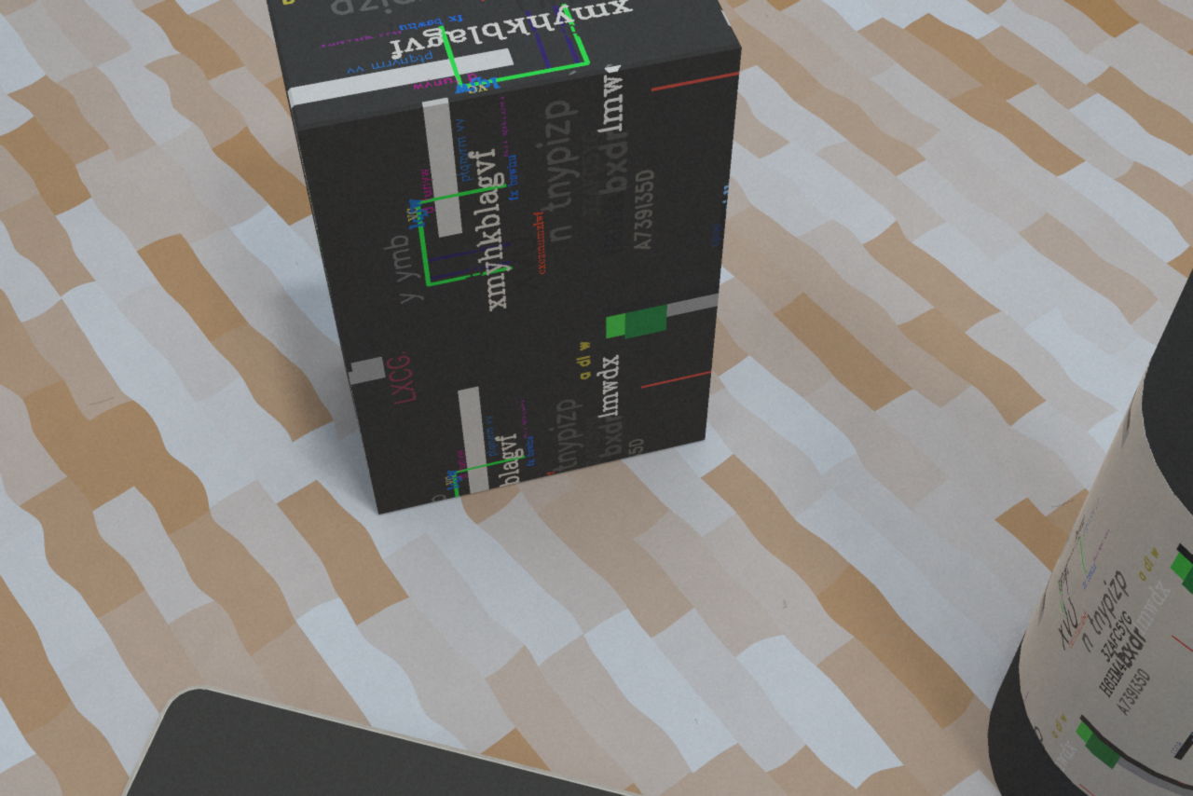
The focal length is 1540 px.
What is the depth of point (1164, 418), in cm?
28.8
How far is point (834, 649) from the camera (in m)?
0.44
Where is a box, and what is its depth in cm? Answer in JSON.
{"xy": [515, 226], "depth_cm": 38.1}
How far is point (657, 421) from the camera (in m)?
0.47
